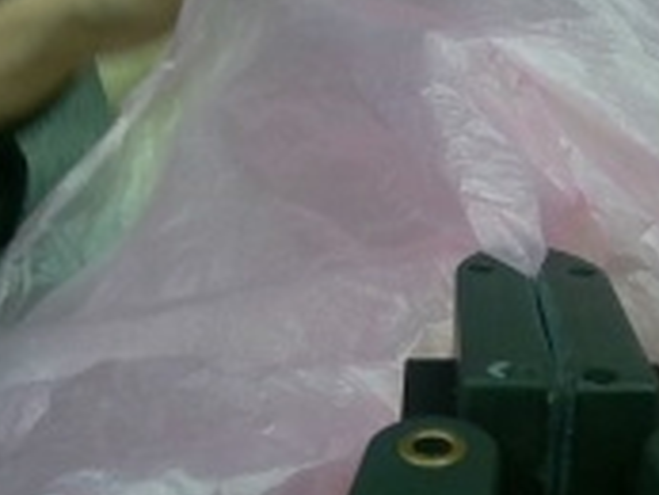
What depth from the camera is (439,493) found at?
0.066 meters

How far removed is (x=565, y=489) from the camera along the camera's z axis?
0.078 meters

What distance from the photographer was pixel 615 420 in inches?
3.00

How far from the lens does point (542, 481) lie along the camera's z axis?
7.9 cm

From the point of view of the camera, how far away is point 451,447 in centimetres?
7.4

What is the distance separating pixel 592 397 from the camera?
7.6 cm

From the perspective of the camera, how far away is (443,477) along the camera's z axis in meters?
0.068

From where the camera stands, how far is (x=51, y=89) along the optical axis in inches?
18.03

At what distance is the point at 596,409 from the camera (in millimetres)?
76
